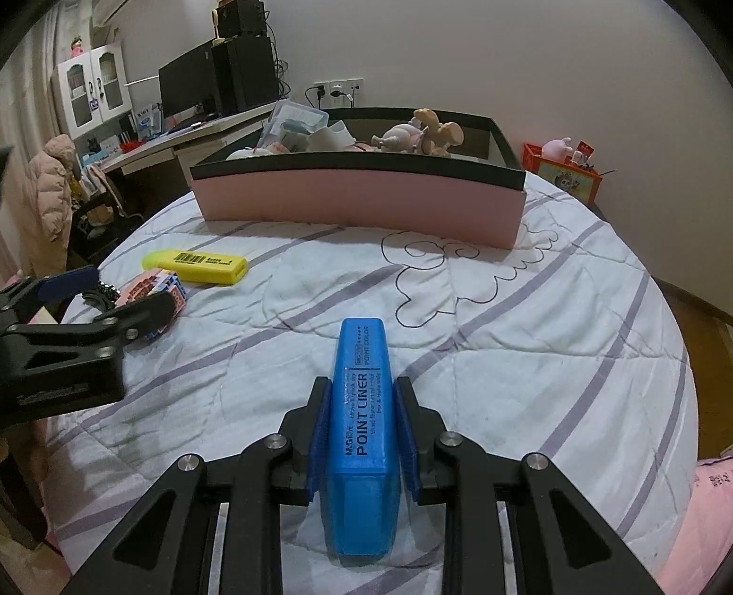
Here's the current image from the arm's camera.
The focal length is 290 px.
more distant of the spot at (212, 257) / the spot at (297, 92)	the spot at (297, 92)
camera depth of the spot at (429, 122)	17.2 cm
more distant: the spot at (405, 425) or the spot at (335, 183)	the spot at (335, 183)
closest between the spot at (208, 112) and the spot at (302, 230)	the spot at (302, 230)
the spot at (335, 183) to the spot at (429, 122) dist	8.0 cm
